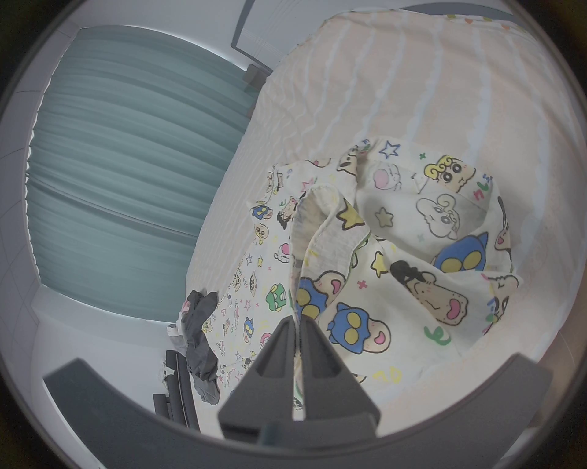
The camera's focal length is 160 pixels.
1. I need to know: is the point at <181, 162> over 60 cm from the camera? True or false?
True.
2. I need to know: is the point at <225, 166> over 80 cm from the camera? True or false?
True.
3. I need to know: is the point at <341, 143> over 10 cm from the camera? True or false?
True.
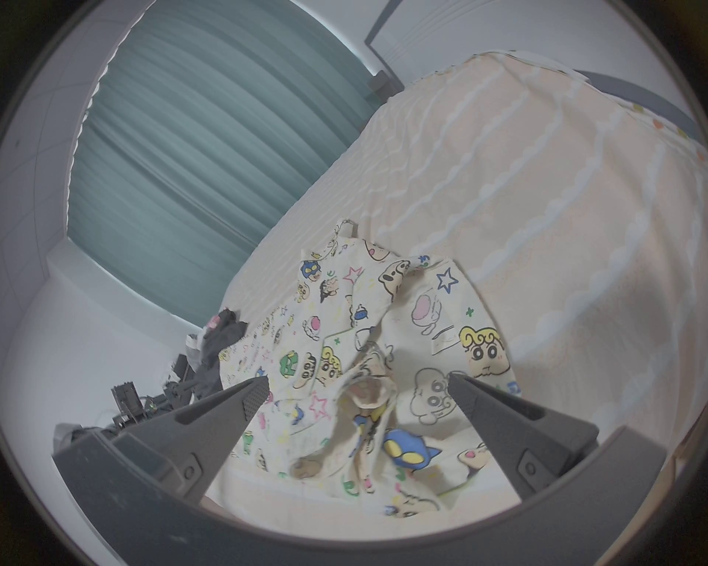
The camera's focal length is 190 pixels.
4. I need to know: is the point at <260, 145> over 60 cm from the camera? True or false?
True.
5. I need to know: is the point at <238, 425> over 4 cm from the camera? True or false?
True.
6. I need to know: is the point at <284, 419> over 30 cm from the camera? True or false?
False.
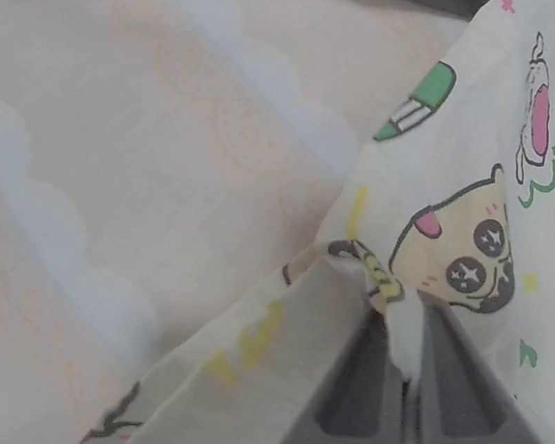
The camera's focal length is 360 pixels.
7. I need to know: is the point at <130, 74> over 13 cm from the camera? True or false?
False.
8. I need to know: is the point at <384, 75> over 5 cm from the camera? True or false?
True.
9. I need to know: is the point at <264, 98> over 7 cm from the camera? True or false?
True.
